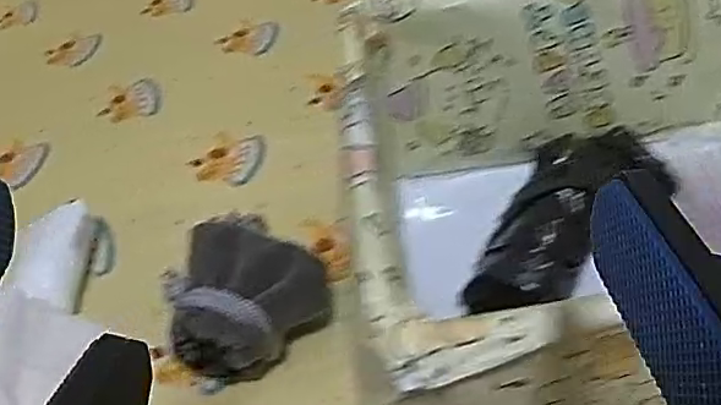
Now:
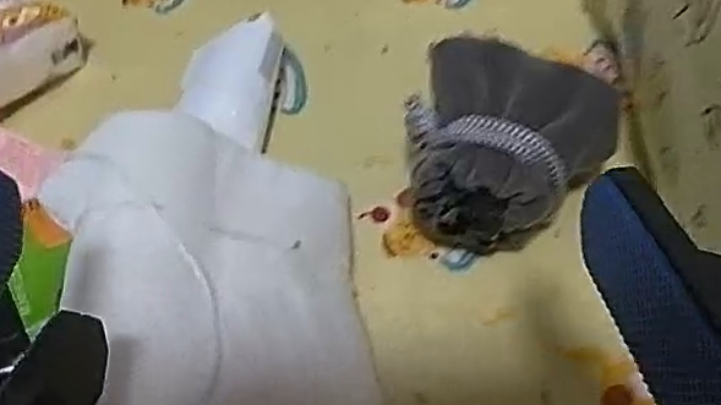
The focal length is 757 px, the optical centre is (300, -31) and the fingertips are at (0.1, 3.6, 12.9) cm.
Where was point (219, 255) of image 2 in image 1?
[22, 382]
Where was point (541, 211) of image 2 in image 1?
[254, 354]
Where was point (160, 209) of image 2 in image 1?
out of view
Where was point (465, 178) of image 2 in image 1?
[197, 331]
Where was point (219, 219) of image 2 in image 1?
[25, 358]
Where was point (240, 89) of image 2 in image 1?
[54, 261]
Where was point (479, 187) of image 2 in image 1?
[207, 339]
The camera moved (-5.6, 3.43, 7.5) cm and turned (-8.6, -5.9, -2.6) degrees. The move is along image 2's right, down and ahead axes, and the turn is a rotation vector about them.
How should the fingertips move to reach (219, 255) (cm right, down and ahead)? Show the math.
Match in image 1: (22, 382)
Lens distortion: too large to triangulate
Estimated depth ≈ 16.0 cm
Right of the camera ≈ -1.8 cm
Down from the camera ≈ 6.4 cm
From the fingertips = (right, down, depth) - fingertips = (-1.8, 6.4, 16.0) - (0.1, 3.6, 12.9) = (-1.9, 2.8, 3.1) cm
Would closing now pinch that exact spot? no
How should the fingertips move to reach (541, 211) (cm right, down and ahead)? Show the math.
Match in image 1: (254, 354)
Lens distortion: too large to triangulate
Estimated depth ≈ 17.7 cm
Right of the camera ≈ 6.1 cm
Down from the camera ≈ 6.1 cm
From the fingertips = (right, down, depth) - fingertips = (6.1, 6.1, 17.7) - (0.1, 3.6, 12.9) = (6.0, 2.5, 4.8) cm
Would closing now pinch that exact spot? no
